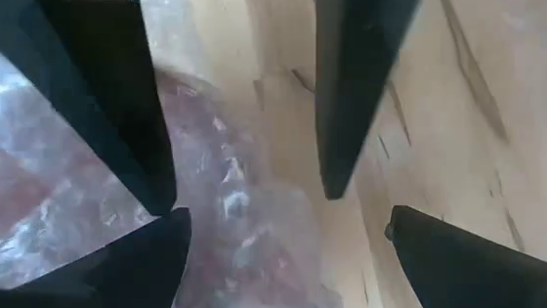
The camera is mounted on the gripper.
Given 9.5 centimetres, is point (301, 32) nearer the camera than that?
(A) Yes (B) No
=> B
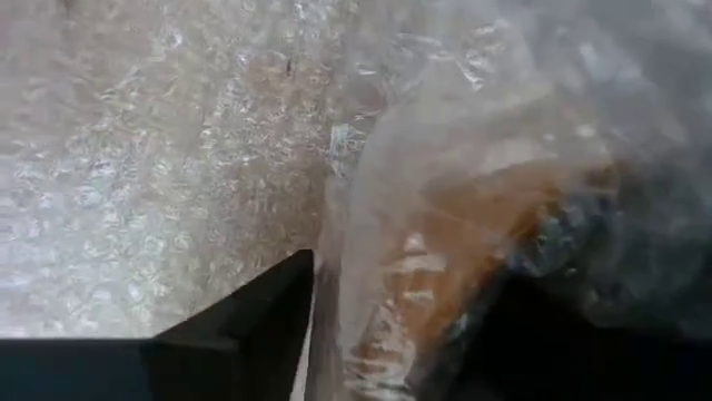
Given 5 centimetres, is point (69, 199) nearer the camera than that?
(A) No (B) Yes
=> A
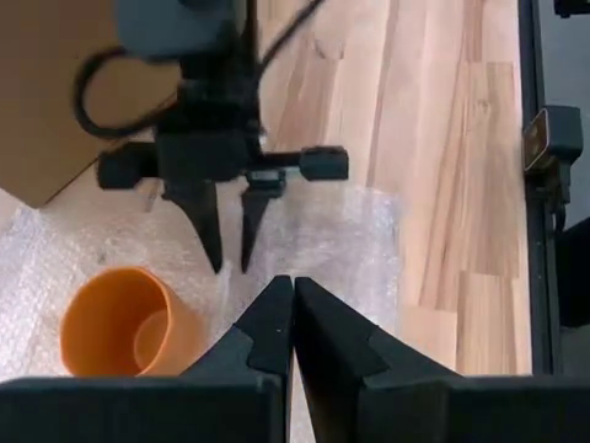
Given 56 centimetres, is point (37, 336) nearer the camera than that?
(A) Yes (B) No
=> A
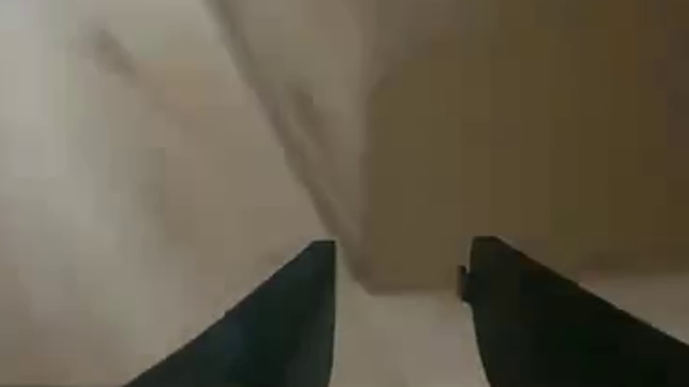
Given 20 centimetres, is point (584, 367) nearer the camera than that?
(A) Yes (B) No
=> A
